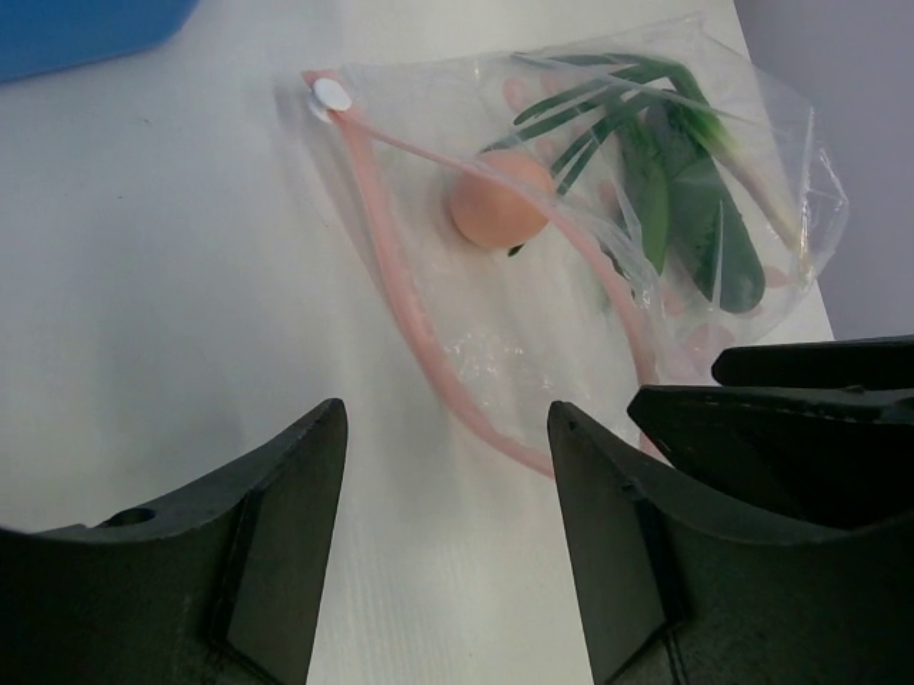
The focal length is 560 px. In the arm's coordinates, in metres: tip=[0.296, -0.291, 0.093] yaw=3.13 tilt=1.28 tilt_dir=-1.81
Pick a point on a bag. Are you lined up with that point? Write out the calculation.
Bag: pixel (674, 170)
Going straight down, the gripper lands at: (326, 455)
Gap right in the picture ~ 0.203 m
Gap up in the picture ~ 0.197 m
Picture right, in the arm's axes = (cos(yaw), sin(yaw)) = (cos(3.13), sin(3.13)) = (-1.000, 0.012)
Picture up, in the arm's axes = (-sin(yaw), cos(yaw)) = (-0.012, -1.000)
Move = gap right * picture right + gap up * picture up = 0.203 * (-1.000, 0.012) + 0.197 * (-0.012, -1.000) = (-0.205, -0.195) m
Target = tip + move = (0.296, -0.291) + (-0.205, -0.195) = (0.091, -0.486) m
Length of the move = sqrt((-0.205)**2 + (-0.195)**2) = 0.283 m
Lined up (within 0.02 m)? 0.283 >= 0.02, so no
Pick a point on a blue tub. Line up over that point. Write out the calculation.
Blue tub: pixel (46, 34)
Going straight down, the gripper lands at: (326, 455)
Gap right in the picture ~ -0.111 m
Gap up in the picture ~ 0.105 m
Picture right, in the arm's axes = (cos(yaw), sin(yaw)) = (cos(3.13), sin(3.13)) = (-1.000, 0.012)
Picture up, in the arm's axes = (-sin(yaw), cos(yaw)) = (-0.012, -1.000)
Move = gap right * picture right + gap up * picture up = -0.111 * (-1.000, 0.012) + 0.105 * (-0.012, -1.000) = (0.110, -0.106) m
Target = tip + move = (0.296, -0.291) + (0.110, -0.106) = (0.406, -0.397) m
Length of the move = sqrt(0.110**2 + (-0.106)**2) = 0.153 m
Lined up already (within 0.02 m)? 0.153 >= 0.02, so no
